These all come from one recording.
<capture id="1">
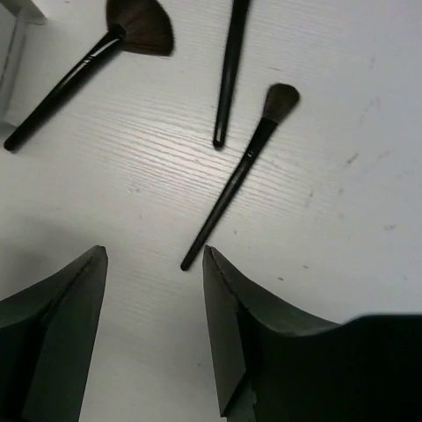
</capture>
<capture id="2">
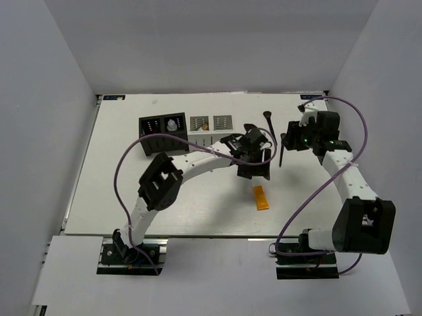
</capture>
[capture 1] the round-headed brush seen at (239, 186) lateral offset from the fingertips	63 mm to the right
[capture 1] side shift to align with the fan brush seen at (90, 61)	65 mm to the left
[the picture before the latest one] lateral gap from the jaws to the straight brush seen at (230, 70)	56 mm to the right
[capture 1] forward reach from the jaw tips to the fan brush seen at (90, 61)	214 mm
